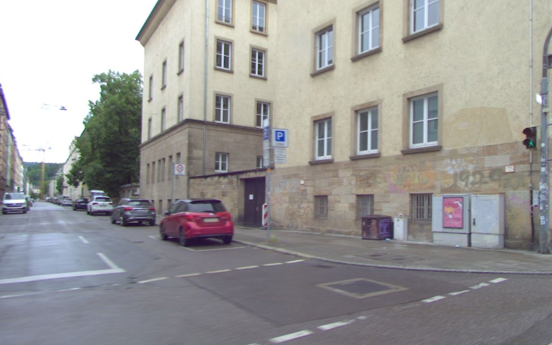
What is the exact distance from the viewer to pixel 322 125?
18724mm

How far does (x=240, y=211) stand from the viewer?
22.9m

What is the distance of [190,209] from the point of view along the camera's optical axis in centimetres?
1292

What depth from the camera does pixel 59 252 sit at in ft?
37.3

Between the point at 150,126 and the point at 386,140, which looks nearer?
the point at 386,140

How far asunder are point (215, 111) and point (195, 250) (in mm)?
19069

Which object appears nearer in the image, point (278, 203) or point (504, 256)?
point (504, 256)

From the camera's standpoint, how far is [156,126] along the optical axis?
36.2 m

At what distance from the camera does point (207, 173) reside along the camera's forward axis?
94.8ft

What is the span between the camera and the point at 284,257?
33.7ft

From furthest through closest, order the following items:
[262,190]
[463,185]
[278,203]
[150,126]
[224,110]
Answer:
[150,126] → [224,110] → [262,190] → [278,203] → [463,185]

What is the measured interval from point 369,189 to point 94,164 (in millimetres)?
40184

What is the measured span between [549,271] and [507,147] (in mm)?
4599

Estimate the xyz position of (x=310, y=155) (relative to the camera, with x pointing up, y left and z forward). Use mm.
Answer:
(697, -1500, 18159)

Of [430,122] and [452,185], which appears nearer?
[452,185]

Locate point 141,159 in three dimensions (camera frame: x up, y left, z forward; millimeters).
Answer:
(1221, 13249, 40851)

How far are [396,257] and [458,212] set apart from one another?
12.4ft

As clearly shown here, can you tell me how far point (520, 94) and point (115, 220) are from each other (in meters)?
21.5

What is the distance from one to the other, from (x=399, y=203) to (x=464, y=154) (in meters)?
2.76

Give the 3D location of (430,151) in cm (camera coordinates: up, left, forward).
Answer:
(65, -498, 1334)

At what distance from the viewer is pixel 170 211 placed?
1469cm

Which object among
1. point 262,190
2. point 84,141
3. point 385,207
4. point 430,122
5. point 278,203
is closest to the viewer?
point 430,122

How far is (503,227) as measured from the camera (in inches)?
433
